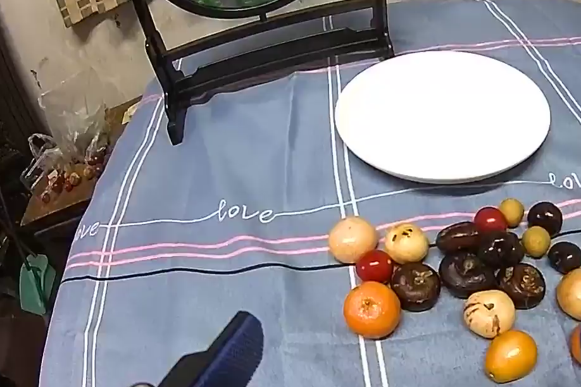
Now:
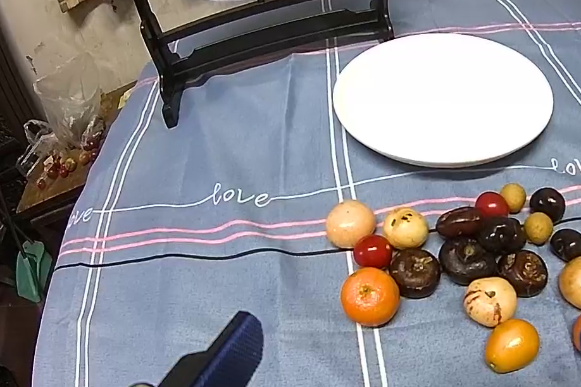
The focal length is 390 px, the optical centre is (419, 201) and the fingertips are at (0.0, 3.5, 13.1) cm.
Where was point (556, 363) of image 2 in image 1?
[555, 373]
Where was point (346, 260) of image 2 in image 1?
[349, 275]
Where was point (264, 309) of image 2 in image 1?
[269, 323]
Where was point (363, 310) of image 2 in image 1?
[365, 323]
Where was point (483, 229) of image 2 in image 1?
[481, 244]
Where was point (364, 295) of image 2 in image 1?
[366, 309]
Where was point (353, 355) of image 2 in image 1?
[356, 366]
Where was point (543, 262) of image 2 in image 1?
[541, 274]
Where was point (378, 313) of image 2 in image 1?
[380, 325]
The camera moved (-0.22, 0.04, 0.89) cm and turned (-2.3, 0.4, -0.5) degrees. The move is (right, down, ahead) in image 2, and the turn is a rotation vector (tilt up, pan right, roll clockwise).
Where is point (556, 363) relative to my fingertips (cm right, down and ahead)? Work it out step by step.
In image 1: (555, 373)
Lens distortion: too large to triangulate
Depth ~ 27.5 cm
Right of the camera ~ 10.8 cm
Down from the camera ~ 12.8 cm
Offset = (right, down, depth) - fingertips = (10.8, 12.8, 27.5) - (0.0, 3.5, 13.1) = (10.8, 9.3, 14.4) cm
Between the fingers? no
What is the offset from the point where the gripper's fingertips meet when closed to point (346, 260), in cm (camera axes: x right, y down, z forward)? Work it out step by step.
In image 1: (349, 275)
Lens distortion: small
With the camera's turn undone = (349, 275) rotated by (2.3, -0.4, 0.5) degrees = (346, 258)
Shift in y = 258 - 260 = -2 px, too small to triangulate
Depth ~ 34.1 cm
Right of the camera ~ -6.5 cm
Down from the camera ~ 5.3 cm
Offset = (right, down, depth) - fingertips = (-6.5, 5.3, 34.1) - (0.0, 3.5, 13.1) = (-6.5, 1.8, 21.0) cm
Between the fingers? no
